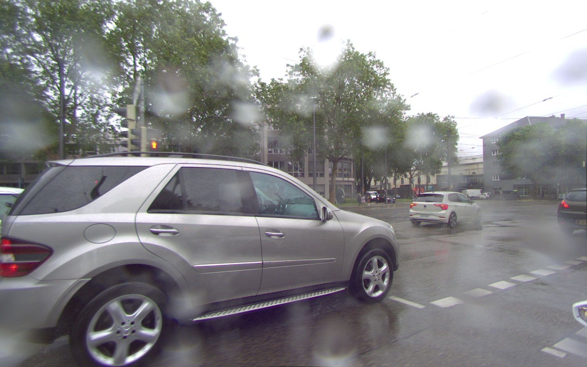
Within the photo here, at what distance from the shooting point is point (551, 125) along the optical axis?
207 feet

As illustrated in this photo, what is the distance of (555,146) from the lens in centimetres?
5342

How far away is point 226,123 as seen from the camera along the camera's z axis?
37479 millimetres

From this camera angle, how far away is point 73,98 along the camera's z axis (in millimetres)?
29466

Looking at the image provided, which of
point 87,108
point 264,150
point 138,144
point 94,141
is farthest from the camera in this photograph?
point 264,150

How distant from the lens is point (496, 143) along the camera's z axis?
5829 cm

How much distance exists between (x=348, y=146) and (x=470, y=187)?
148ft

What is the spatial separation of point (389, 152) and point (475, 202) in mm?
62680

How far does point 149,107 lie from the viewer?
2279 cm

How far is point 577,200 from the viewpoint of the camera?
945 centimetres

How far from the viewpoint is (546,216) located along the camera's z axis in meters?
9.94

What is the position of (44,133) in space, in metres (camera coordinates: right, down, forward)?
(-23.18, -4.61, 27.79)

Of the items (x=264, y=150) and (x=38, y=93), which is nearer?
(x=38, y=93)

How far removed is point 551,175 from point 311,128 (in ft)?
159

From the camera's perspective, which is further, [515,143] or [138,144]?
[515,143]

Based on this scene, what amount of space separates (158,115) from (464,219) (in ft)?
73.1

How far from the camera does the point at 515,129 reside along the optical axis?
56.3 metres

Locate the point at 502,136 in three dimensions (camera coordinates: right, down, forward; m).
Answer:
(38.90, -8.94, 56.71)

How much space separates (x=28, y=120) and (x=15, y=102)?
340cm

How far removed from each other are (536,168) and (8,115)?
7863 centimetres

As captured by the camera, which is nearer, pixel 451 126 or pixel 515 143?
pixel 515 143

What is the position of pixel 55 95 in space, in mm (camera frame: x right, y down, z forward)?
(-26152, -9389, 32797)

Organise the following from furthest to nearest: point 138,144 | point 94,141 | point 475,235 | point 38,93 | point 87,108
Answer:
point 87,108 → point 94,141 → point 38,93 → point 475,235 → point 138,144
